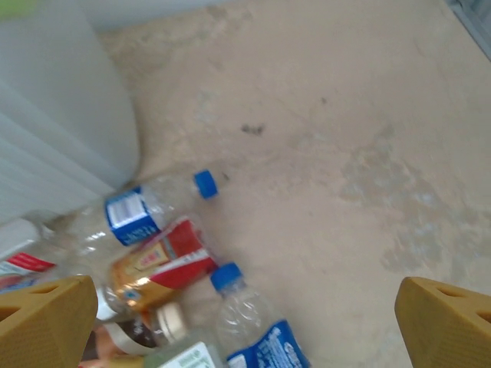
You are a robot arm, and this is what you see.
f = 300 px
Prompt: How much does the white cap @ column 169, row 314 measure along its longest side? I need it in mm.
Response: 34 mm

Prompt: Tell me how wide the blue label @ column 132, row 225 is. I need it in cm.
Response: 4.0 cm

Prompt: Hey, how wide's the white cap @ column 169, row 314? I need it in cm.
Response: 2.2 cm

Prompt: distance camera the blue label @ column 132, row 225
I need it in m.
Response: 0.301 m

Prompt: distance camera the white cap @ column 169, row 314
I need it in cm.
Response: 27.9 cm

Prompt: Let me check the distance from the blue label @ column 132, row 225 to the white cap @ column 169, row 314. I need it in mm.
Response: 93 mm

